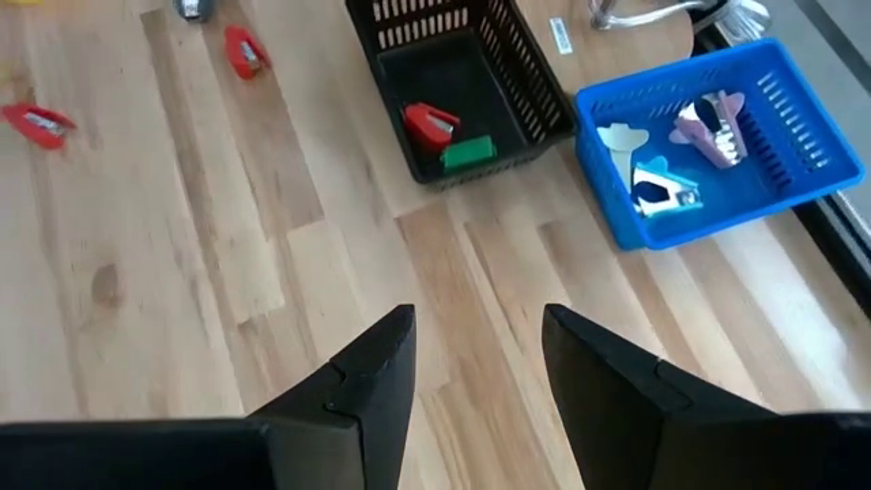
(1) Getting the blue bin near (762,151) to the black basket near (396,42) means moving it which way on screen, right or left?
Solution: left
(2) In the camera frame, which vertical direction should the end effector take to reach the black basket near (396,42): down or up?
Solution: up
(3) Is the red stapler near (432,124) aligned with the gripper's forward direction to within 5 cm? Reply YES or NO.
Solution: YES
(4) Image-space vertical direction needed to move the blue bin near (762,151) onto the black basket near (396,42): up or down?
Solution: up
